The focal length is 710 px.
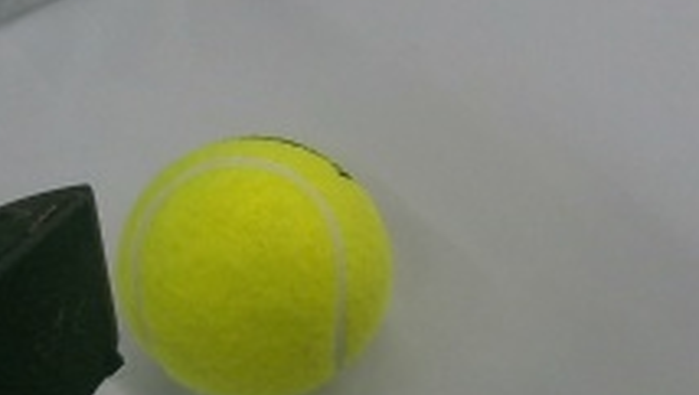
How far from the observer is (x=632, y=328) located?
8.30 inches

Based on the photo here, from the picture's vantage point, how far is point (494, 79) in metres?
0.268

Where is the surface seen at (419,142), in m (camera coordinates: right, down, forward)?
(0.025, -0.019, 0.250)

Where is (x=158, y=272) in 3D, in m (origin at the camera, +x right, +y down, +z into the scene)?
(-0.041, 0.016, 0.158)

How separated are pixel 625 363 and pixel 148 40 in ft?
0.668

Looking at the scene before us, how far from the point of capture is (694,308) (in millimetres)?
215

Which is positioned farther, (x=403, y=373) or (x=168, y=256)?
(x=403, y=373)

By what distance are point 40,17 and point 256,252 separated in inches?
7.02

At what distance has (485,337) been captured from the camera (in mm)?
209

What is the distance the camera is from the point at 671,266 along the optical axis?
8.79 inches

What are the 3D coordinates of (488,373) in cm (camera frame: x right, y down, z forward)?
(4.1, 5.1, 20.2)

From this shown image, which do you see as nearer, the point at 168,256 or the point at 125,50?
the point at 168,256

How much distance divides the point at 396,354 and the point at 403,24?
13.9 cm

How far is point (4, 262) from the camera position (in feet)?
0.233

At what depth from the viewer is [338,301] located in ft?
0.530

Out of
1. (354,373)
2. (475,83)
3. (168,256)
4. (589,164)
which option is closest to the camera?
(168,256)

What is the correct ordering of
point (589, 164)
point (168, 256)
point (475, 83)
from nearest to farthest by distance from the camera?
point (168, 256) < point (589, 164) < point (475, 83)

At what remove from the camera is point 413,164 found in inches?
9.64

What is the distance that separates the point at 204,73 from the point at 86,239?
0.191 metres

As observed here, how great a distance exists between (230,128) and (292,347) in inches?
4.47

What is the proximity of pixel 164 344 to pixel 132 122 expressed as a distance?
0.373 feet

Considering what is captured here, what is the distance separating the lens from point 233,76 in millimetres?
266

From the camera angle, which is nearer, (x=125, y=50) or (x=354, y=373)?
(x=354, y=373)
